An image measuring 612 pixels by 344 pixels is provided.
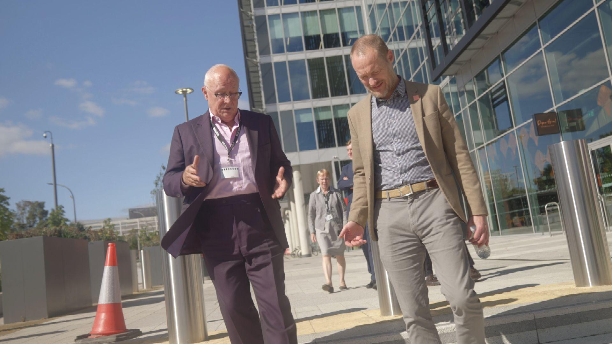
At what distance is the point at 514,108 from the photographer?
57.3 feet

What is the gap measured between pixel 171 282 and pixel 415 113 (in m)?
2.99

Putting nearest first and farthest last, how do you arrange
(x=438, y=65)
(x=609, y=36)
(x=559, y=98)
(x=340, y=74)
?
1. (x=609, y=36)
2. (x=559, y=98)
3. (x=438, y=65)
4. (x=340, y=74)

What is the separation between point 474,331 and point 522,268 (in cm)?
586

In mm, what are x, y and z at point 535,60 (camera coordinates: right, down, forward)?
(6884, -3358, 15688)

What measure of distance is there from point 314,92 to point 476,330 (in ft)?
98.9

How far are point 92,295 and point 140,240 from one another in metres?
52.7

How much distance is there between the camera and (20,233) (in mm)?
17406

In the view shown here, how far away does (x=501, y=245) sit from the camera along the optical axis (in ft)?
50.8

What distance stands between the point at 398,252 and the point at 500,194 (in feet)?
58.5

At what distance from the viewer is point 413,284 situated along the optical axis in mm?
3088

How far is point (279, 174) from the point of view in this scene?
3.33 meters

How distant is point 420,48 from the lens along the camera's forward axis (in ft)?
79.9

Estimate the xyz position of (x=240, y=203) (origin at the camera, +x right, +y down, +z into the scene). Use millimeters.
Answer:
(-414, 199, 3289)

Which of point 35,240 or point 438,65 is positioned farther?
point 438,65

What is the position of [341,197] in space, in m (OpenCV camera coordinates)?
(0.63, 0.45, 9.21)

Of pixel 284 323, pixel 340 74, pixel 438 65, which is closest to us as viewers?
pixel 284 323

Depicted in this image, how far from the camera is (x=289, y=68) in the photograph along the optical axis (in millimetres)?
32594

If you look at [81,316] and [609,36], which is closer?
[81,316]

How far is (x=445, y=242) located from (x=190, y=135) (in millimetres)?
1760

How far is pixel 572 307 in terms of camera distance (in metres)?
4.12

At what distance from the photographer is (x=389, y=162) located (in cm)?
322

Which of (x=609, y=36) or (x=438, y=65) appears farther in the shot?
(x=438, y=65)
